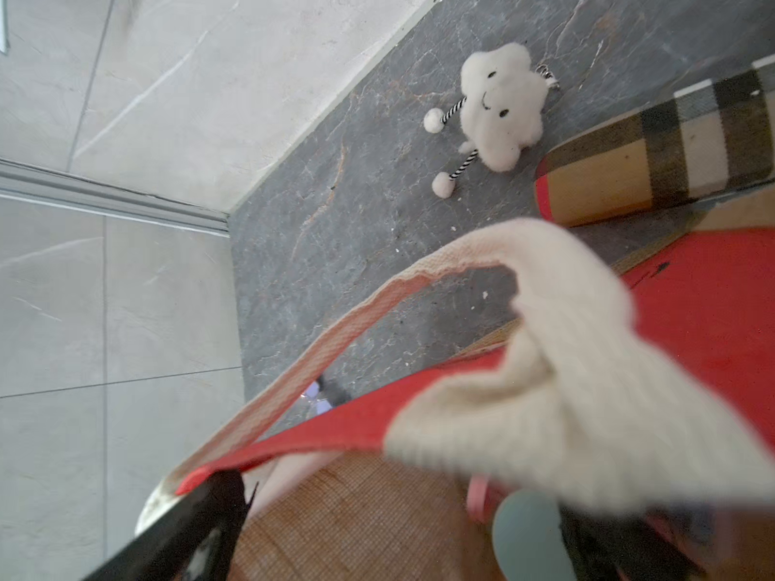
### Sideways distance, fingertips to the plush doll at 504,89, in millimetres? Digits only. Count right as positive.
+72

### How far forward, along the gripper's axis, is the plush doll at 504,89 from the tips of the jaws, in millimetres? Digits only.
223

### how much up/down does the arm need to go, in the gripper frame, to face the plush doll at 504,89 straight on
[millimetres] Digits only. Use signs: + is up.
+105

